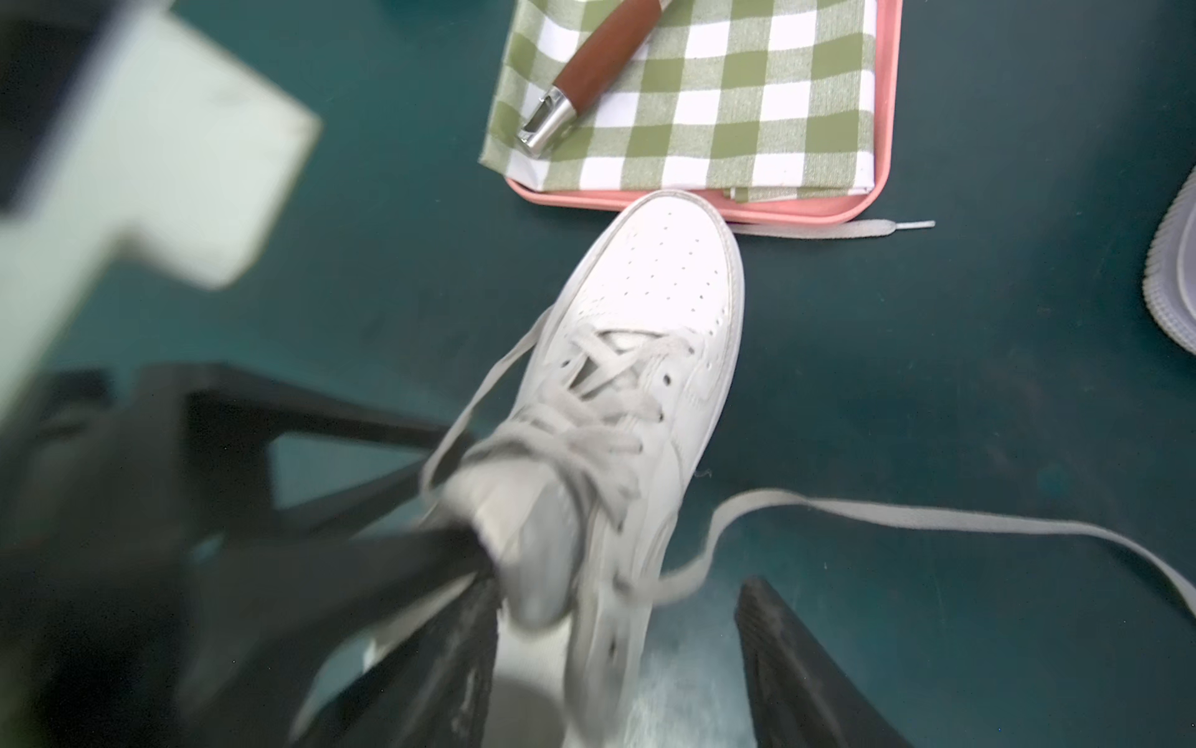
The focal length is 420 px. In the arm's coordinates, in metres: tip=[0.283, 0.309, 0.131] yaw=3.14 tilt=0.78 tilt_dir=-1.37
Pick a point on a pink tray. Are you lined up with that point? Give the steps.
Pink tray: pixel (885, 110)
Spot straight below the gripper: (652, 552)
Gap right in the picture: about 0.130 m
Gap up in the picture: about 0.208 m
Picture right, in the arm's axes = (cos(yaw), sin(yaw)) = (cos(3.14), sin(3.14)) = (-1.000, 0.002)
Picture up, in the arm's axes = (-sin(yaw), cos(yaw)) = (-0.002, -1.000)
Move = gap right * picture right + gap up * picture up = 0.130 * (-1.000, 0.002) + 0.208 * (-0.002, -1.000) = (-0.130, -0.208) m
Target = tip + move = (0.283, 0.309) + (-0.130, -0.208) = (0.153, 0.101) m
Distance to move = sqrt((-0.130)^2 + (-0.208)^2) = 0.245 m
Lined up (within 0.02 m)? 0.245 >= 0.02, so no
